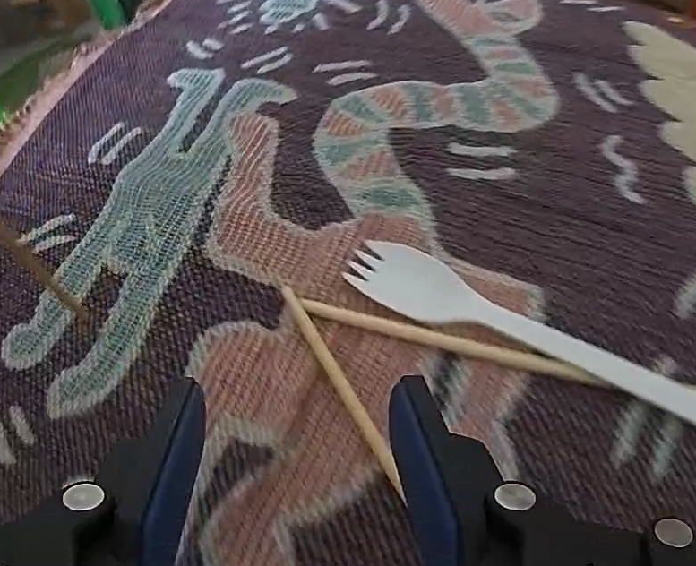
distance camera point (x=361, y=557)
Answer in a sentence.
Answer: Looking through the camera, point (x=361, y=557) is about 154 mm away.
Depth reading at point (x=27, y=335)? Answer in a sentence.
Answer: The distance from the camera to point (x=27, y=335) is 216 mm.
What is the Euclidean distance between point (x=560, y=490) and point (x=361, y=557)? Answer in a sentence.
Answer: The straight-line distance between point (x=560, y=490) and point (x=361, y=557) is 65 mm.
distance from camera to point (x=560, y=490)? Answer in a sentence.
Answer: From the look of it, point (x=560, y=490) is 159 mm from the camera.
